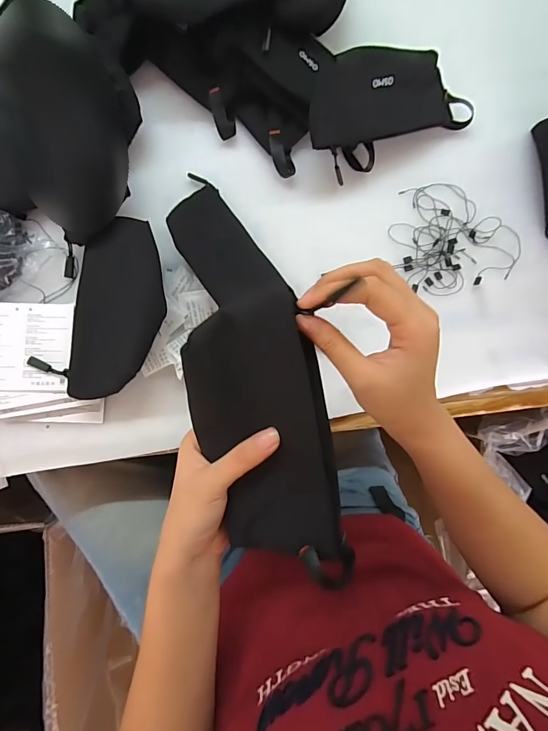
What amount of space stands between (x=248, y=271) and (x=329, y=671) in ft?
1.136

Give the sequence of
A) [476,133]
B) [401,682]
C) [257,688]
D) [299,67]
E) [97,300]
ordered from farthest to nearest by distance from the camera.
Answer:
[476,133]
[299,67]
[97,300]
[257,688]
[401,682]

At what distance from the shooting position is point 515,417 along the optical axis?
24.03 inches

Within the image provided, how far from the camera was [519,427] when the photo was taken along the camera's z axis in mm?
597

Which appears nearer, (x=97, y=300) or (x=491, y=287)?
(x=97, y=300)

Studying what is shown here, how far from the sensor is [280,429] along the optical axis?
0.854 feet

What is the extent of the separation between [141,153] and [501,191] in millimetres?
434

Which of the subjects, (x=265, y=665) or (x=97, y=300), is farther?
(x=97, y=300)

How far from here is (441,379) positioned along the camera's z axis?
0.449 metres

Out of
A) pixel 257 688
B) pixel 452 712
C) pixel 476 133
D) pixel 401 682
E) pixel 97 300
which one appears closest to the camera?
pixel 452 712

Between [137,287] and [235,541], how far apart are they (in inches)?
10.17

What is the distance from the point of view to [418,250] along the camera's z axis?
456 millimetres

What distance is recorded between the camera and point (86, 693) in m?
0.576

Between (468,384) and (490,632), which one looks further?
(468,384)

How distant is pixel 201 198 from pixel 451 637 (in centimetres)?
44.9

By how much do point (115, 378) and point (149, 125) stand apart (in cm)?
29.9

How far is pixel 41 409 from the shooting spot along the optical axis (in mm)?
394

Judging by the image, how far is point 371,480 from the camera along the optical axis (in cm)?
48.4

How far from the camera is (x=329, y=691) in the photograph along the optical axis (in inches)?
9.11

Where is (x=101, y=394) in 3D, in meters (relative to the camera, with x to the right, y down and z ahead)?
(-0.170, 0.028, 0.376)

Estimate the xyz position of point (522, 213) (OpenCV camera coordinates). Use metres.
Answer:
(0.303, -0.185, 0.464)

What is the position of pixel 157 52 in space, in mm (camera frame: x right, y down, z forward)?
(-137, -370, 450)

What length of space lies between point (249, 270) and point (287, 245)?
0.238 feet
